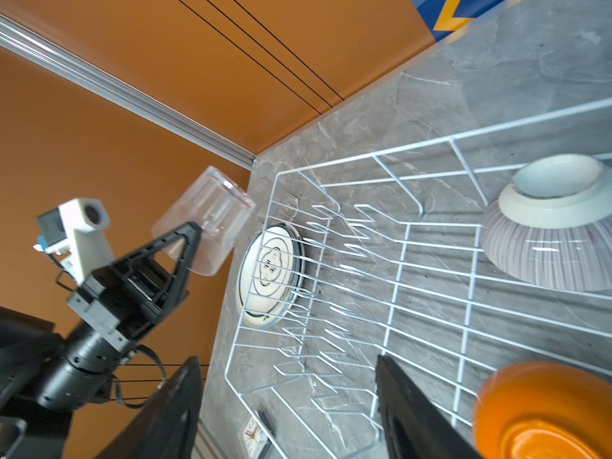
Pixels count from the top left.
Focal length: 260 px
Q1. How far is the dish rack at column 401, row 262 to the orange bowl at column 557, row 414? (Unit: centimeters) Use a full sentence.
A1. From the dish rack at column 401, row 262 to the orange bowl at column 557, row 414 it is 18.8 centimeters.

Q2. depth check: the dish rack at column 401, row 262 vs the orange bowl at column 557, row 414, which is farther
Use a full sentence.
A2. Of the dish rack at column 401, row 262 and the orange bowl at column 557, row 414, the one with the larger depth is the dish rack.

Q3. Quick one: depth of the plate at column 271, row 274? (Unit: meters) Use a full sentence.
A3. The plate at column 271, row 274 appears at a camera distance of 0.529 meters.

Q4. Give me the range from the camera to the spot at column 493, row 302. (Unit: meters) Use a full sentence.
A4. From where the picture was taken, the spot at column 493, row 302 is about 0.281 meters away.

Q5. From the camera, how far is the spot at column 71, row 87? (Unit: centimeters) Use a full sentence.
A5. The distance from the camera to the spot at column 71, row 87 is 58.2 centimeters.

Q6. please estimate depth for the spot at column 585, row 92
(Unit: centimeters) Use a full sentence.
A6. The estimated depth of the spot at column 585, row 92 from the camera is 27.2 centimeters.

